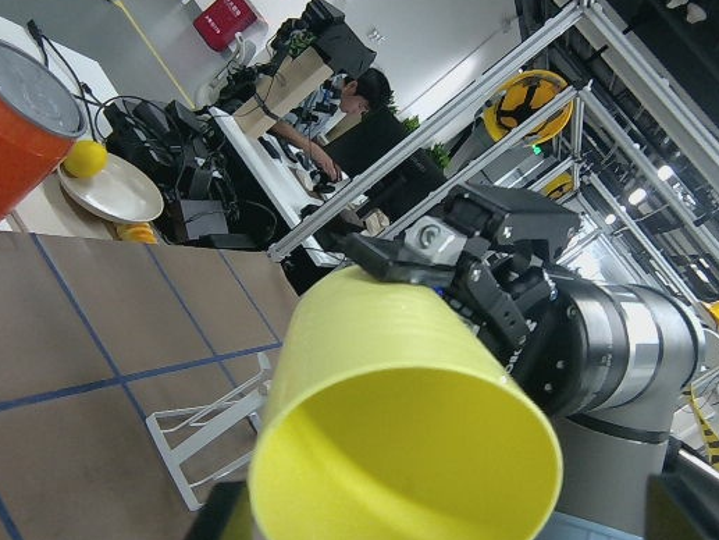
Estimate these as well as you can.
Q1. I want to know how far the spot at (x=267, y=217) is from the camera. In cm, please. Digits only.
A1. 158.6

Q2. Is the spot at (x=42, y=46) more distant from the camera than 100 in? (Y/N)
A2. N

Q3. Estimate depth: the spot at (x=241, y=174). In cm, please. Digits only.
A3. 216.1

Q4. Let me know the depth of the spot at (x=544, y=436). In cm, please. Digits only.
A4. 15.9

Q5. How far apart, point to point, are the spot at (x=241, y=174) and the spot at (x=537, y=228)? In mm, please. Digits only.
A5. 1996

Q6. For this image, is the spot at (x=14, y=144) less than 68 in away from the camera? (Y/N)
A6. Y

